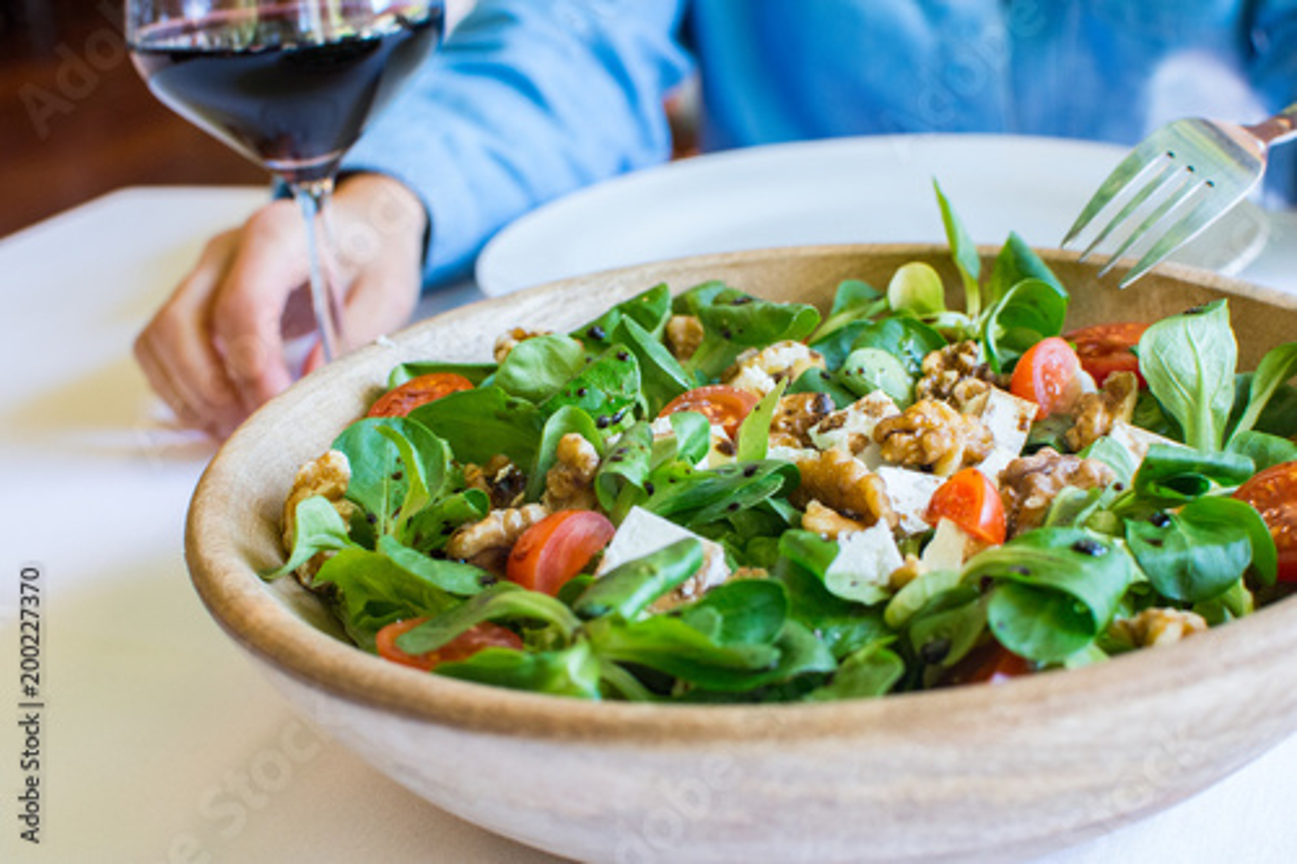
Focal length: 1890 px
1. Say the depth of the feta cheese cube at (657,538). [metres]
0.426 metres
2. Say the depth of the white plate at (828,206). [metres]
0.748 metres
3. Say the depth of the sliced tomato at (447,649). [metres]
0.419 metres
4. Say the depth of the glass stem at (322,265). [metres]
0.604 metres
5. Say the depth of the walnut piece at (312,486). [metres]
0.478 metres
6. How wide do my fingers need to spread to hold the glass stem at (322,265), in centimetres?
0.7 centimetres
